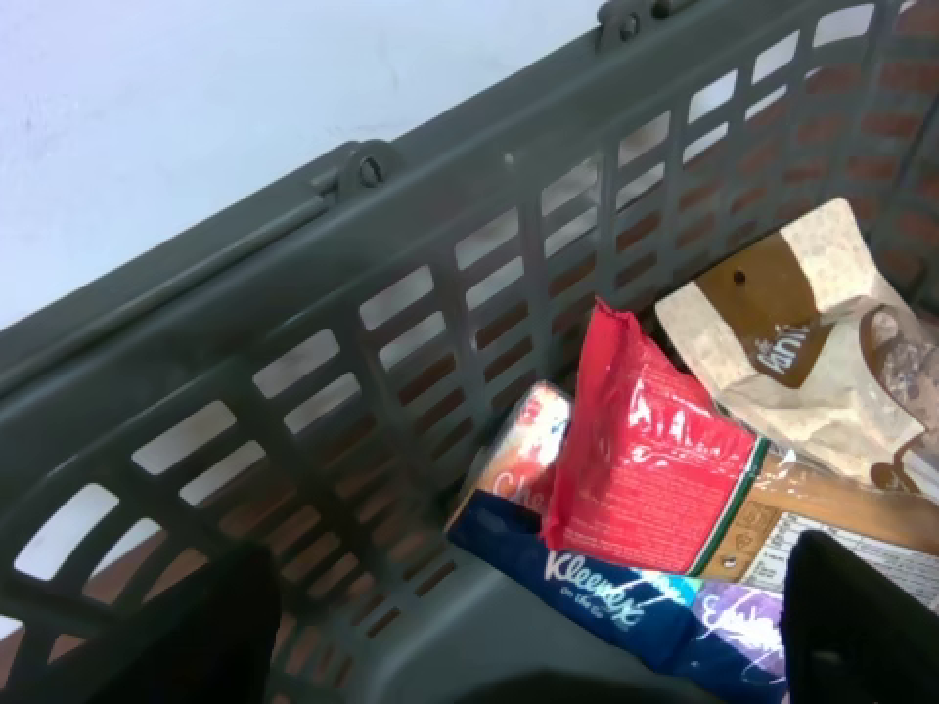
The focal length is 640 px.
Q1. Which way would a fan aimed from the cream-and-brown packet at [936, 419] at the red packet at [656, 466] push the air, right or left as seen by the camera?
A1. left

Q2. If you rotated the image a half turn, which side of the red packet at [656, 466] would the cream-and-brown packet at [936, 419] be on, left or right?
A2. left

